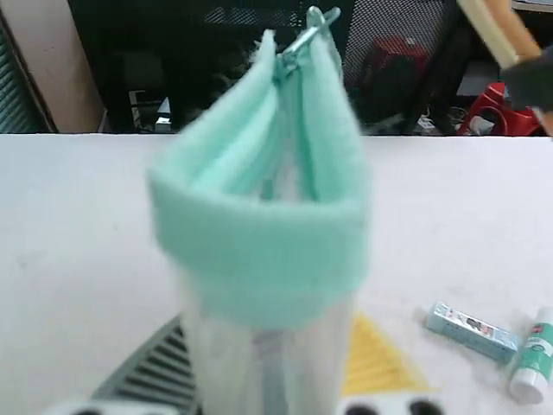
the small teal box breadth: 2 cm.
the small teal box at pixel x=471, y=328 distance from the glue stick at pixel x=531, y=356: 4 cm.
